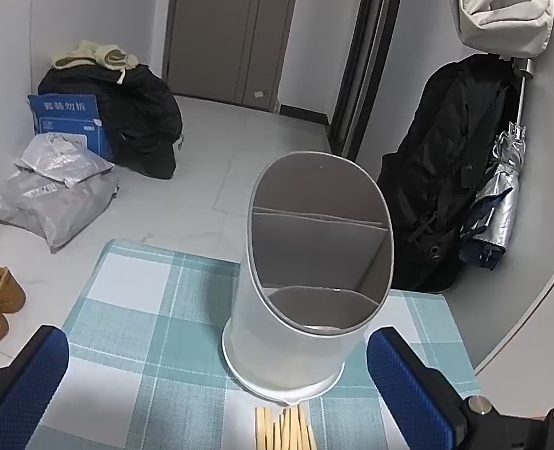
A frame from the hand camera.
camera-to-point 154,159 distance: 51.0 inches
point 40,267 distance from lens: 32.4 inches
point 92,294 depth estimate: 12.4 inches
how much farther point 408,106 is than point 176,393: 28.5 inches
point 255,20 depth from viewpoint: 83.9 inches
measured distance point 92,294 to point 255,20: 92.0 inches
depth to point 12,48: 31.9 inches
